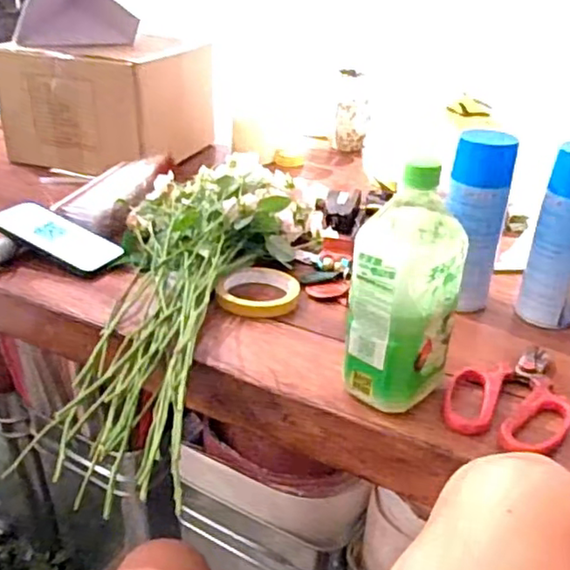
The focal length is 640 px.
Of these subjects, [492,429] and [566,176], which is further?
[566,176]

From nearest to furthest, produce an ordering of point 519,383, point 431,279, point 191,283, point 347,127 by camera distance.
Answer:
point 431,279 → point 519,383 → point 191,283 → point 347,127

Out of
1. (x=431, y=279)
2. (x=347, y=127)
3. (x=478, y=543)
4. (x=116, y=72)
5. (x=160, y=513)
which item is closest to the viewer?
(x=478, y=543)

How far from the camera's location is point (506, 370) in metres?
0.617

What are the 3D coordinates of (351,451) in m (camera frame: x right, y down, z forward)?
(0.061, 0.154, 0.586)

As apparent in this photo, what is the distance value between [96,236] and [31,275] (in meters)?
0.107

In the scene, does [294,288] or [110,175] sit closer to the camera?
[294,288]

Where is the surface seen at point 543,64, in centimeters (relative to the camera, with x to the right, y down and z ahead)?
(44.3, -37.8, 112.6)

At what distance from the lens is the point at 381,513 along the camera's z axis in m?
0.783

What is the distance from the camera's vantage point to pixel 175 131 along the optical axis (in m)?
1.149

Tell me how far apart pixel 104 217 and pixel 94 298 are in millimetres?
168

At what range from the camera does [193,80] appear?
1.194 metres

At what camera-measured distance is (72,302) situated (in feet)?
2.441

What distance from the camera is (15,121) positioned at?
44.15 inches

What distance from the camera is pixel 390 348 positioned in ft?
1.772

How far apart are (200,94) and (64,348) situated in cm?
66.3

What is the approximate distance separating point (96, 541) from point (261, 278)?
32.68 inches

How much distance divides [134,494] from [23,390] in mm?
260

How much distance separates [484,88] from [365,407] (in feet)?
2.508

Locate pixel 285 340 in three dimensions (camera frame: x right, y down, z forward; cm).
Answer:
(0.1, 6.0, 68.1)

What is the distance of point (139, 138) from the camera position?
1054 millimetres

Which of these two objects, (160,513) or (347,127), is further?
(347,127)

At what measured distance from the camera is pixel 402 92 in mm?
1188
